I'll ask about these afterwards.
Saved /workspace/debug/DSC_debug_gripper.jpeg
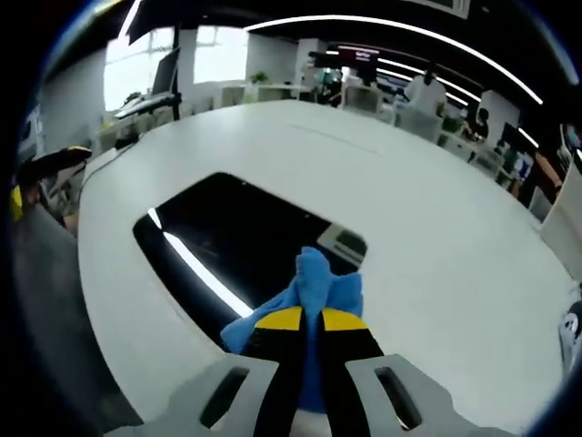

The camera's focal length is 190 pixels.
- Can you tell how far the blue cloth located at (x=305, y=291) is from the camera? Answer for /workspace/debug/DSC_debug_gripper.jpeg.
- 112 millimeters
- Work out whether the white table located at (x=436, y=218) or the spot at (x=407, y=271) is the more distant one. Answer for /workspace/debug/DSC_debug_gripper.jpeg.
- The white table located at (x=436, y=218)
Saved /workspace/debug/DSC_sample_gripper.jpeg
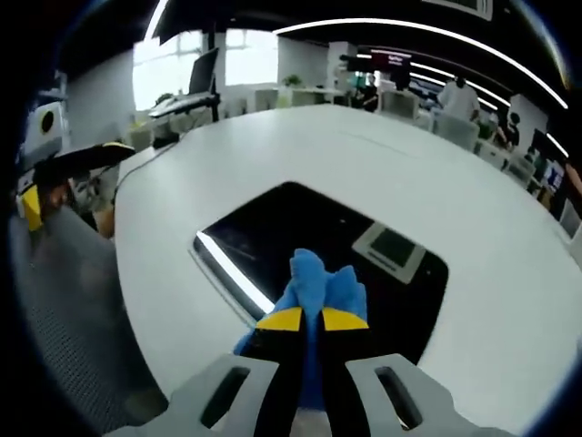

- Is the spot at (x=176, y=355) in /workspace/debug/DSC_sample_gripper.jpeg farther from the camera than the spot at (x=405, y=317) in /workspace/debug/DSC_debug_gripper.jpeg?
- No
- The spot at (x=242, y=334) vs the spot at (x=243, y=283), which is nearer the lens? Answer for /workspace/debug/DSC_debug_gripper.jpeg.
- The spot at (x=242, y=334)
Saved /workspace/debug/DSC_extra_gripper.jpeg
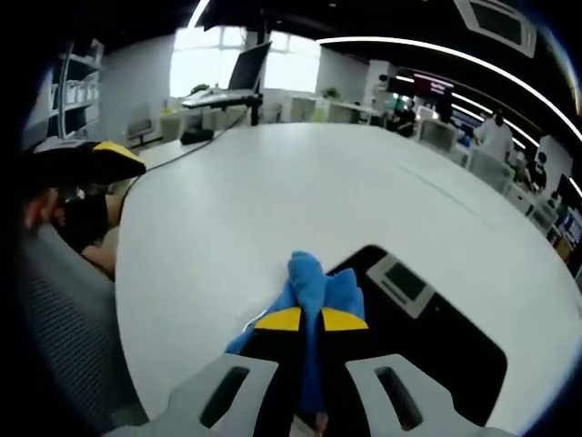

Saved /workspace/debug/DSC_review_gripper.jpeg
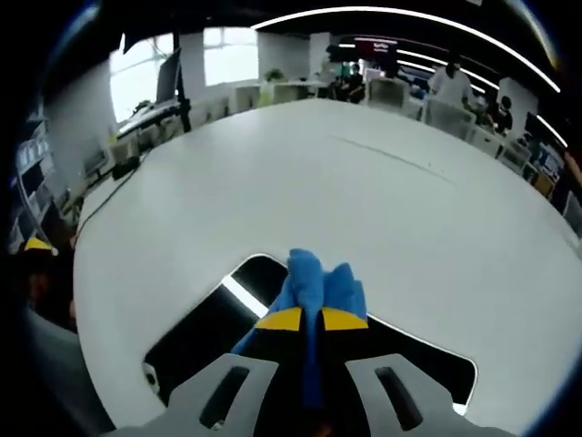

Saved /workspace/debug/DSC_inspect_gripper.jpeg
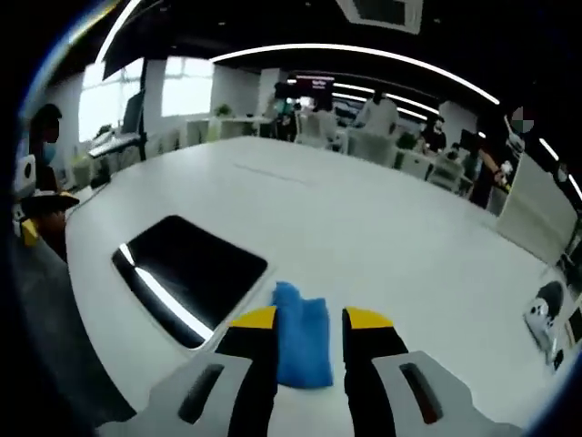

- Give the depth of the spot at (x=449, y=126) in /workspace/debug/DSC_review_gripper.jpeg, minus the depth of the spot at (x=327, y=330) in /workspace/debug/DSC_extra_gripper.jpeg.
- 949 millimeters
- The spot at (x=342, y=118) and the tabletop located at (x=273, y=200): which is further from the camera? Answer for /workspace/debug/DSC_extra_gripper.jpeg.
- The spot at (x=342, y=118)
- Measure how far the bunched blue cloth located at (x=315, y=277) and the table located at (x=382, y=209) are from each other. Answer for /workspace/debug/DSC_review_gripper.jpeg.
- 141 millimeters
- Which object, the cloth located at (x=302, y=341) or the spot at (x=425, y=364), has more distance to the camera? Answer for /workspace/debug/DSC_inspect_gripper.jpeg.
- The cloth located at (x=302, y=341)
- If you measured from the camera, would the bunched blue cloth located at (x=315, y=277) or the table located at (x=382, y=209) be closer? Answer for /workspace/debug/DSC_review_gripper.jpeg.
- The bunched blue cloth
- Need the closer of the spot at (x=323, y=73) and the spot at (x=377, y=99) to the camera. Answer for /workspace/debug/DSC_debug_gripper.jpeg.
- The spot at (x=377, y=99)
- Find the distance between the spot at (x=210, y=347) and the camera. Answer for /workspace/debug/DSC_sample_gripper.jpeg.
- 105 millimeters
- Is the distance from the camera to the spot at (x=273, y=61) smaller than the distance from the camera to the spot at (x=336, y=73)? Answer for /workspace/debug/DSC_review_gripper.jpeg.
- No
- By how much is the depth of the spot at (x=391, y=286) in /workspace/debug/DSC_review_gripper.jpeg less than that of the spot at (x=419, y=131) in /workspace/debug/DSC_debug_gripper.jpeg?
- 1129 millimeters
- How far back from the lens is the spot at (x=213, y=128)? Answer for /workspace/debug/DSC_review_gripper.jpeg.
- 512 millimeters
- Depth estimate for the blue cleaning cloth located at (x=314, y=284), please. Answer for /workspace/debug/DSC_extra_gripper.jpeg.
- 118 millimeters
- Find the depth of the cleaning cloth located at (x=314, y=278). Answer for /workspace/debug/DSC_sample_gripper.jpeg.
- 120 millimeters
